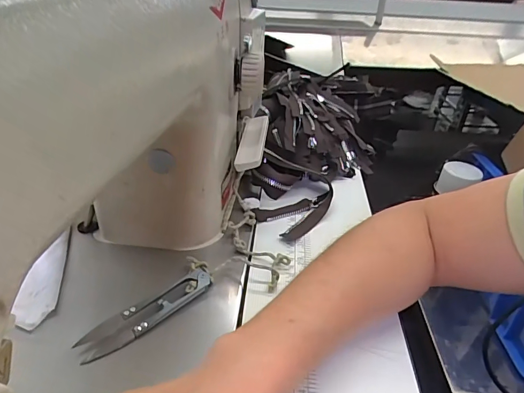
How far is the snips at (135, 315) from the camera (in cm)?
29.1
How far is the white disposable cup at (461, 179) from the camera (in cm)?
66.0
